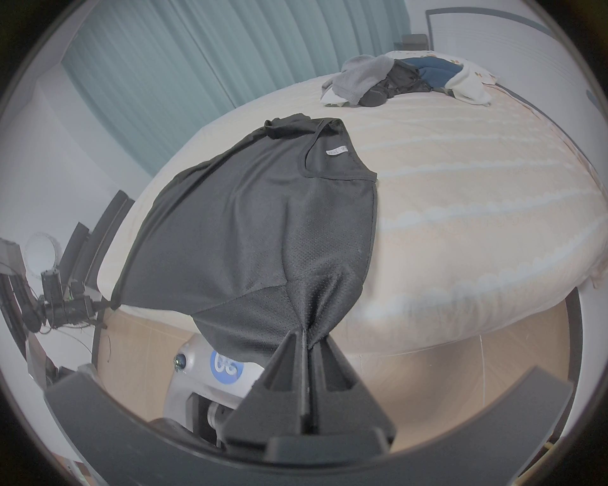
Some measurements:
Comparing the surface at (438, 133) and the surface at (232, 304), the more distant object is the surface at (438, 133).
